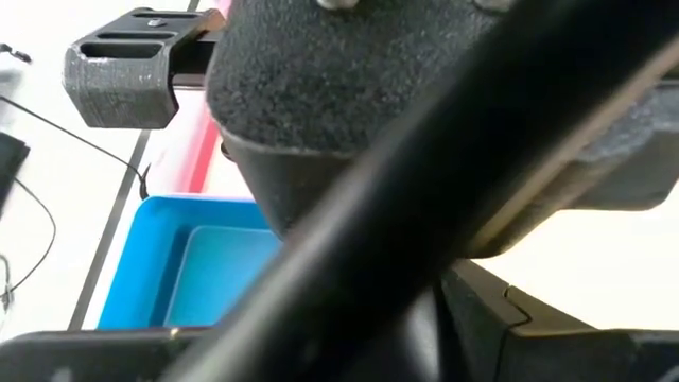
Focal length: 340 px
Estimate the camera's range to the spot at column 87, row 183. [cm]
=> It's roughly 164.0 cm from the lens.
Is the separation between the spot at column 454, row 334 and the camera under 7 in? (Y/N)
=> Y
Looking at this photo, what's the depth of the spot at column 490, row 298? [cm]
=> About 6.8 cm from the camera.
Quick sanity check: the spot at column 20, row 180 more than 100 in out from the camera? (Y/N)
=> N
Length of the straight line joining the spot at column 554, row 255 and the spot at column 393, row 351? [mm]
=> About 228 mm apart.
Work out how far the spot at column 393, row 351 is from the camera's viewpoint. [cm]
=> About 7.4 cm.
